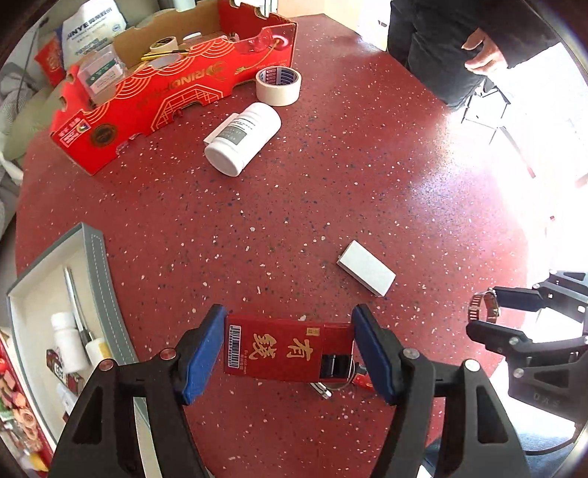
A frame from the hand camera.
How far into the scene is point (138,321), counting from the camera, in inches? 6.6 in
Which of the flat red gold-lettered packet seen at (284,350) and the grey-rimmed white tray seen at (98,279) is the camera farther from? the grey-rimmed white tray
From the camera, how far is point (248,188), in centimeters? 21.5 cm
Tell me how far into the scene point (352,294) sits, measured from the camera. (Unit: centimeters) 19.7 cm
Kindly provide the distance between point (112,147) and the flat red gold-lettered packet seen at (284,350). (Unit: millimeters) 285 mm
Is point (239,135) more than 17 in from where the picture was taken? no
